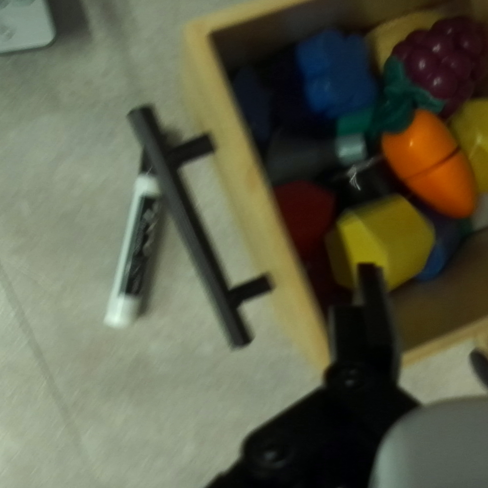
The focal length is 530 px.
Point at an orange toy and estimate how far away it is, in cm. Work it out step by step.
Pixel: (427, 161)
Edge pixels: (405, 129), (468, 216)
Size in pixels = sqrt((468 - 405)^2 + (216 - 129)^2) = 107 px
True size ≈ 5.9 cm
Depth = focal length * true size / size in pixels = 530 * 5.9 / 107 = 29.2 cm
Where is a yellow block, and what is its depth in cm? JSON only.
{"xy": [487, 124], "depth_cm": 29.5}
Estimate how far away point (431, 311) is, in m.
0.255
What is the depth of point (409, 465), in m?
0.073
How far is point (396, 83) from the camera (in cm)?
28.8
